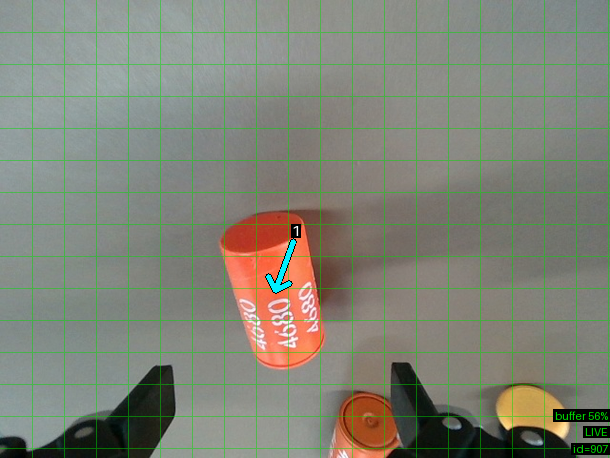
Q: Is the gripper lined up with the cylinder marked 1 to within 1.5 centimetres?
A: No.
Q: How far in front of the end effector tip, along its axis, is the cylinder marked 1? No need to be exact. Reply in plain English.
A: Only counting the approach direction, the cylinder marked 1 is forward of the fingertip plane by 3 centimetres.
